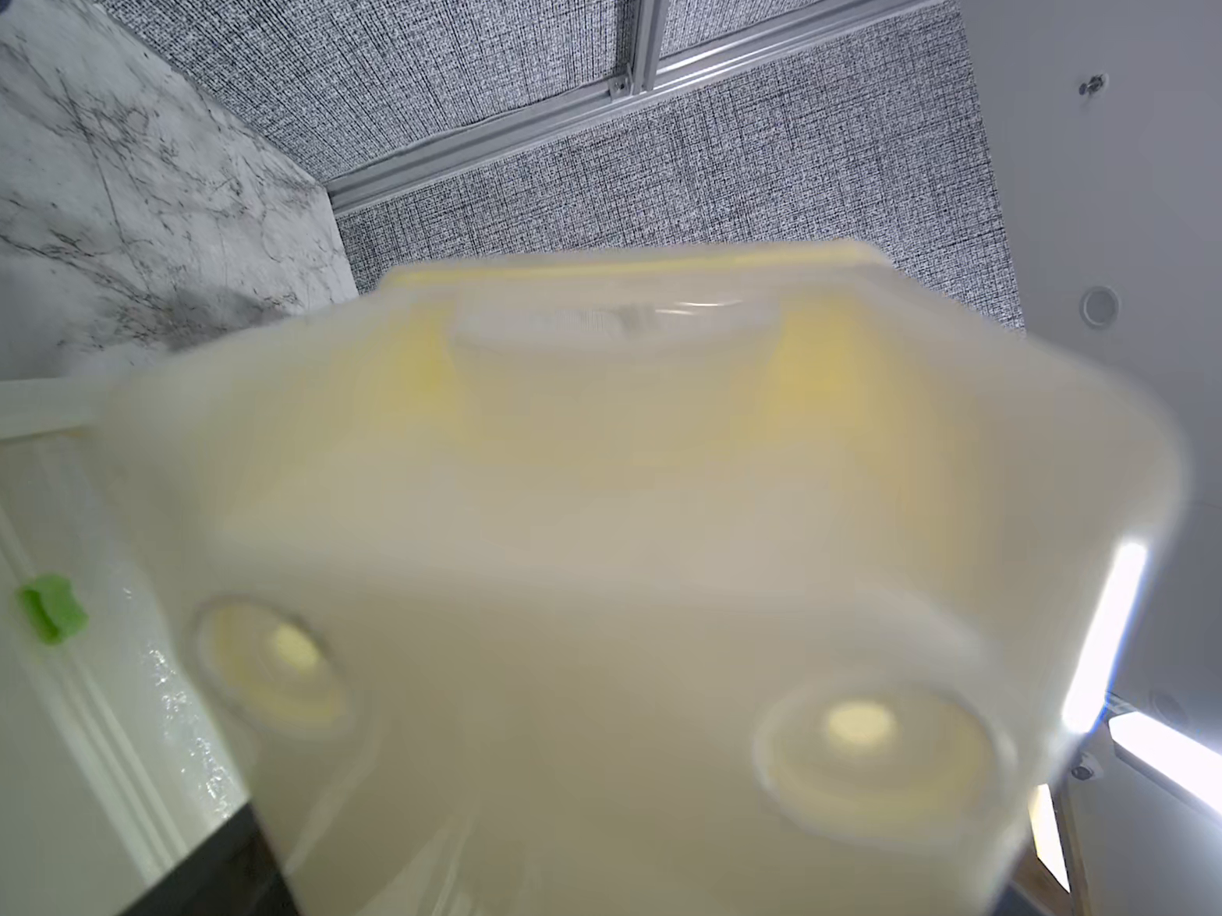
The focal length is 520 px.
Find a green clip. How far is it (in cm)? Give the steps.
Pixel: (53, 608)
Edge pixels: (37, 577), (68, 638)
Size in the image = √((68 - 37)² + (638 - 577)²) = 68 px
Physical size ≈ 2.3 cm
Depth = focal length × physical size / size in the image = 520 × 2.3 / 68 = 17.6 cm
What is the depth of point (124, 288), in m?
0.34
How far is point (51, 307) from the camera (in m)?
0.29
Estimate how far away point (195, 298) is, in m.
0.40
